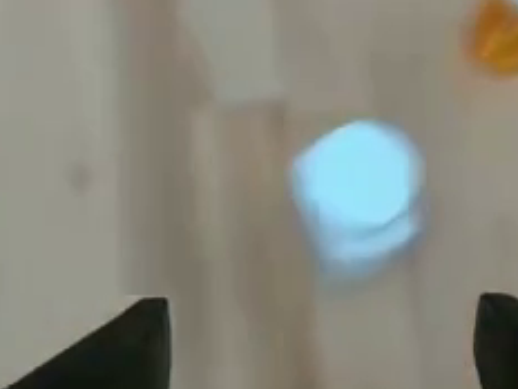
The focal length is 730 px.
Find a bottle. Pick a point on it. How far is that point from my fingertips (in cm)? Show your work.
Where the fingertips would meet: at (322, 332), depth ~ 11.0 cm
Bottle: at (358, 195), depth ~ 25.3 cm
Forward = object depth - fingertip depth = 25.3 - 11.0 = 14.3 cm
Right of the fingertips ~ 2.6 cm
Down from the fingertips ~ -2.3 cm
Distance = sqrt(forward**2 + right**2 + down**2) = sqrt(14.3**2 + 2.6**2 + (-2.3)**2) = 14.7 cm
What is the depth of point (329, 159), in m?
0.257
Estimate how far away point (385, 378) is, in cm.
31.6
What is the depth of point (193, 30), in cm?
36.9
